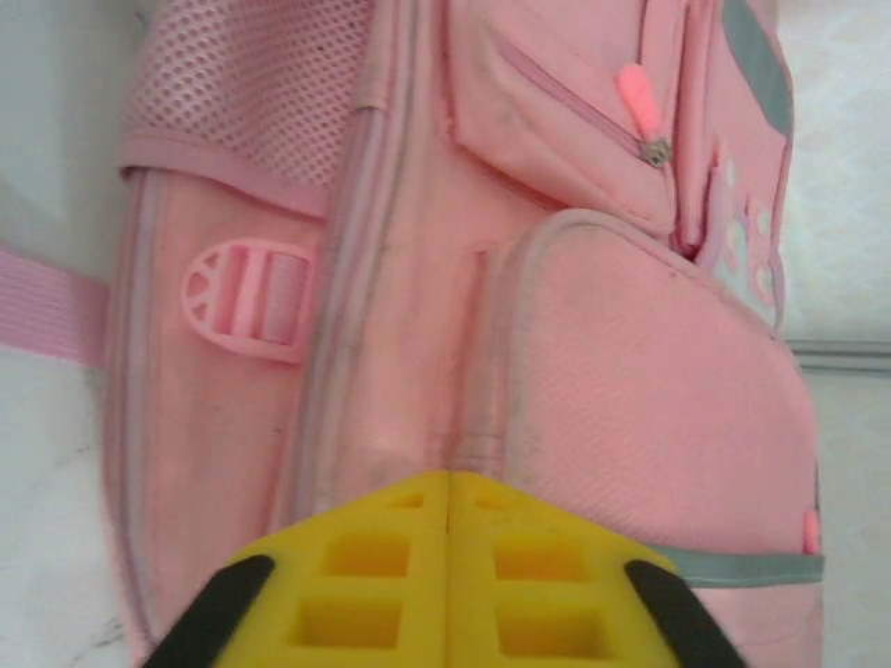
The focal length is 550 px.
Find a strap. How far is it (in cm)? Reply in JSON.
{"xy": [42, 298], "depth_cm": 15.4}
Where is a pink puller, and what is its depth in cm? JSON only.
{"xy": [635, 100], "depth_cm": 19.7}
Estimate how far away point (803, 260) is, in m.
0.56
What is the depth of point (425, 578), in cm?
6.1
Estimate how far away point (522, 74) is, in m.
0.15
